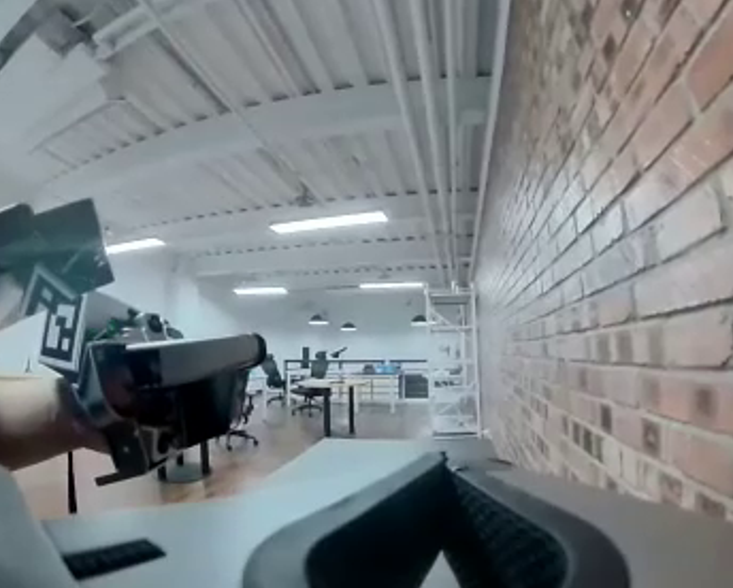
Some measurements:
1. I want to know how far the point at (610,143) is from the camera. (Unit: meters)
0.359 m
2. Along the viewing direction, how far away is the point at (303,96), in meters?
2.207 m
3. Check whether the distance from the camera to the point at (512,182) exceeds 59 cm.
yes
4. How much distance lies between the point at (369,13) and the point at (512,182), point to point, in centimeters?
134.9 cm
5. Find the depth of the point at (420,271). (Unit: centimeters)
442.5 cm
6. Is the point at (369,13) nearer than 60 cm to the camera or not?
no
